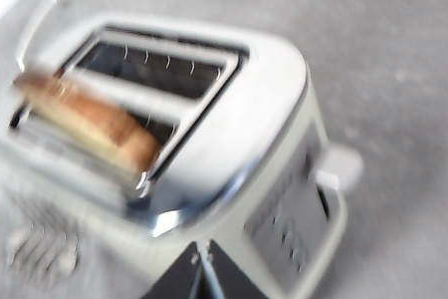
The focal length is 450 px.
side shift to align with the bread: 61 mm left
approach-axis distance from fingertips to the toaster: 114 mm
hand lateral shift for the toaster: 23 mm right
